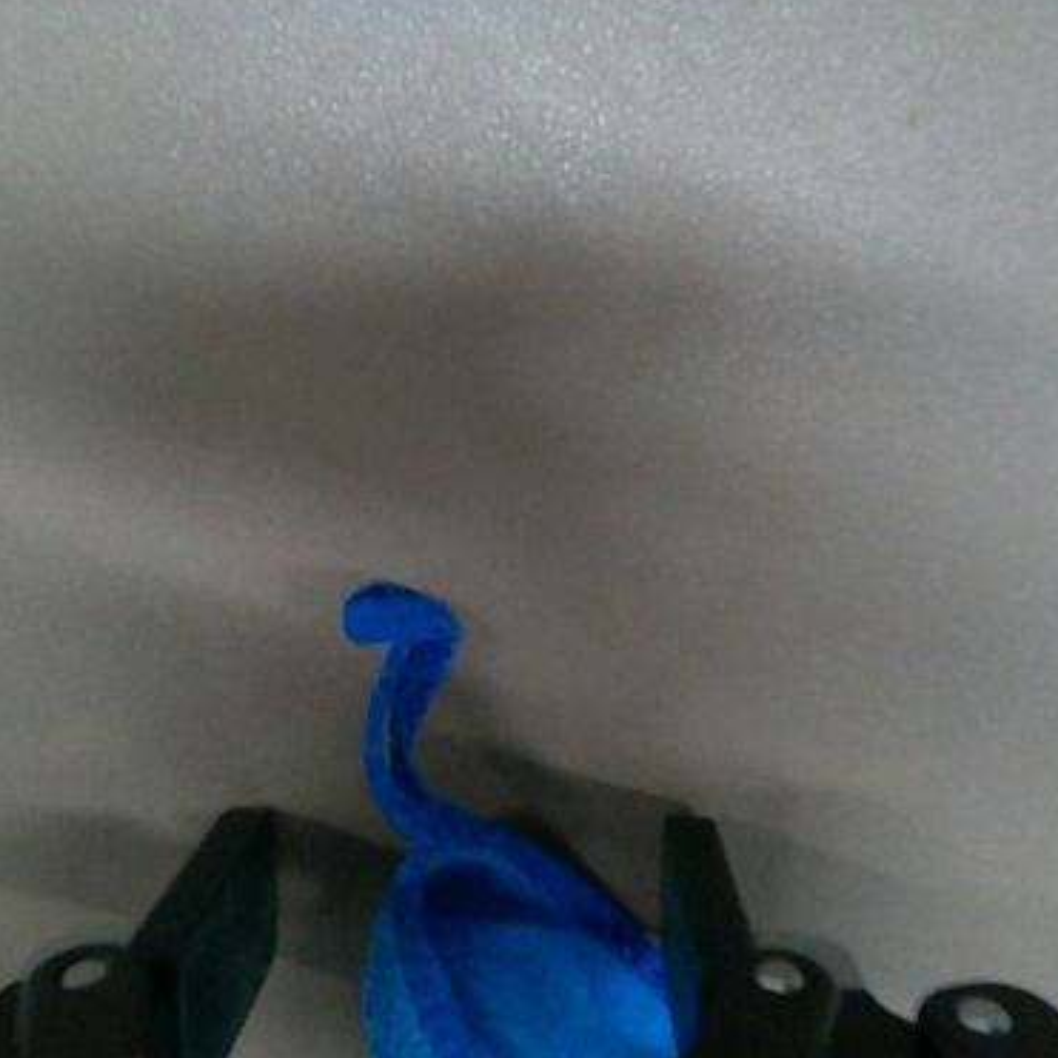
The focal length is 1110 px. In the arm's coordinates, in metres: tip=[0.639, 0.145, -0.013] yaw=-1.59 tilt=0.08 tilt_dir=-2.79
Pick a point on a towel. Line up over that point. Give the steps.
Towel: at (483, 999)
Where the gripper would land: (476, 873)
Gap right in the picture ≈ 0.002 m
Gap up in the picture ≈ -0.002 m
Picture right, in the arm's axes = (cos(yaw), sin(yaw)) = (cos(-1.59), sin(-1.59)) = (-0.019, -1.000)
Picture up, in the arm's axes = (-sin(yaw), cos(yaw)) = (1.000, -0.019)
Move = gap right × picture right + gap up × picture up = 0.002 × (-0.019, -1.000) + (-0.002) × (1.000, -0.019) = (-0.002, -0.002) m
Goal = tip + move = (0.639, 0.145) + (-0.002, -0.002) = (0.637, 0.143) m
Distance to move = √((-0.002)² + (-0.002)²) = 0.003 m
Lined up to begin with (within 0.02 m)? 0.003 < 0.02, so yes
